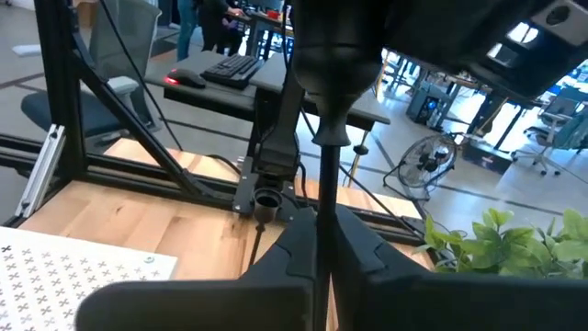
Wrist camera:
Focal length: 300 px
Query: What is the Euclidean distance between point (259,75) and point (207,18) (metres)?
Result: Around 2.881 metres, point to point.
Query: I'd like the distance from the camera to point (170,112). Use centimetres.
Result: 282.5 centimetres, roughly.
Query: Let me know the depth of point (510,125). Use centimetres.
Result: 406.7 centimetres from the camera.
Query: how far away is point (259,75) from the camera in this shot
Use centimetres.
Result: Estimated at 95.5 centimetres.
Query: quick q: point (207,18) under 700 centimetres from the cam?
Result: yes
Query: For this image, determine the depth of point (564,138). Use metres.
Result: Roughly 4.015 metres.
